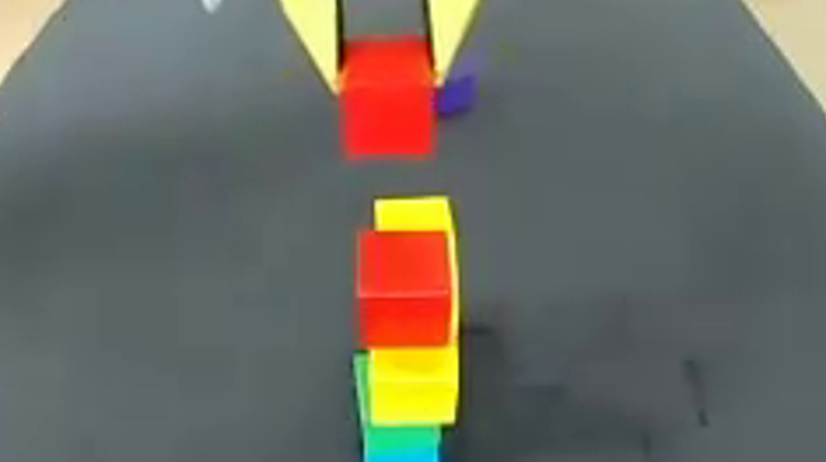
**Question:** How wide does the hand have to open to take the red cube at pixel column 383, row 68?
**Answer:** 3.0 cm

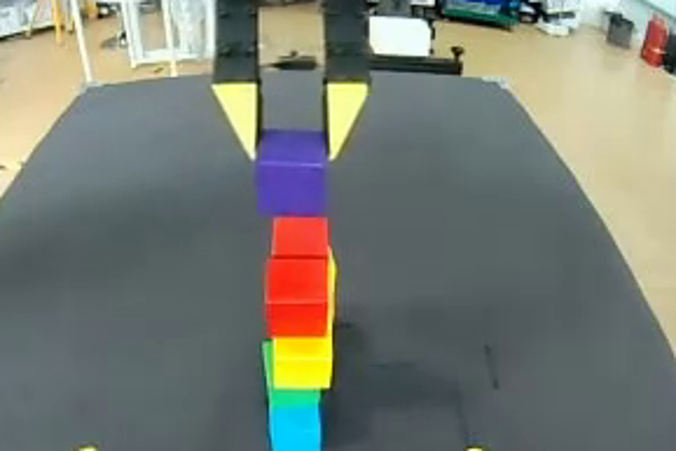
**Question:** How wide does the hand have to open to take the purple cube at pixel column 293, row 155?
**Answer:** 3.0 cm

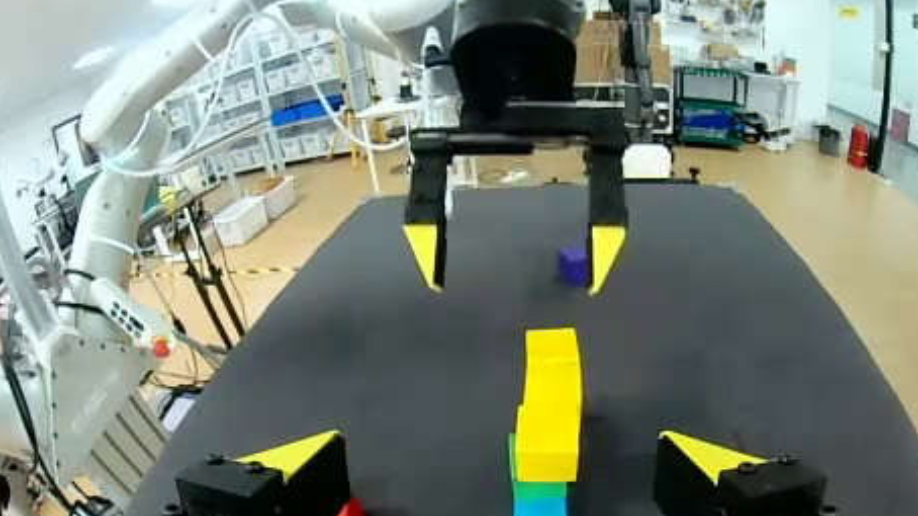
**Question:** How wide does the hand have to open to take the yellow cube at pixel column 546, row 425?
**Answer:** 3.0 cm

